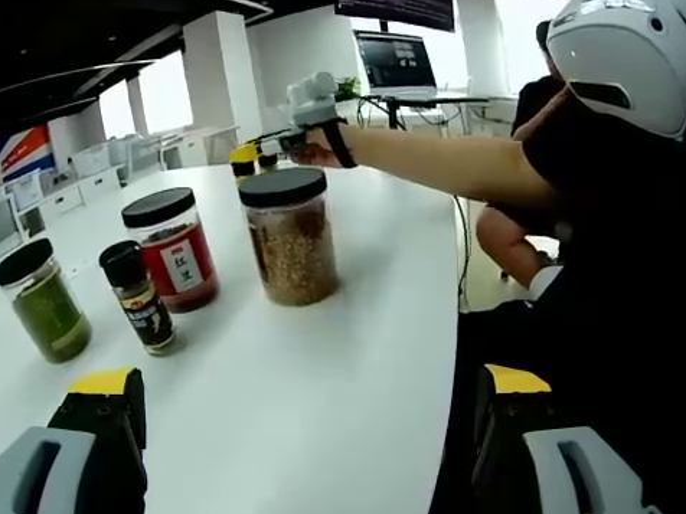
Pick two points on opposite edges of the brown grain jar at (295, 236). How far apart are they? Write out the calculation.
Real size ≈ 7.5 cm
Edge pixels: (252, 241), (331, 232)
Size in pixels = √((331 − 252)² + (241 − 232)²) = 80 px
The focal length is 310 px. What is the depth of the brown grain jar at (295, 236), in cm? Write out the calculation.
Distance = focal length × real size ÷ size in pixels = 310 × 7.5 ÷ 80 = 29.1 cm
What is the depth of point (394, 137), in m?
0.418
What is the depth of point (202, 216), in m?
0.602
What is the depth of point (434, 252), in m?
0.352
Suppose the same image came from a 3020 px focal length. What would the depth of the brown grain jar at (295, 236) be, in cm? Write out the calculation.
Distance = focal length × real size ÷ size in pixels = 3020 × 7.5 ÷ 80 = 283.1 cm
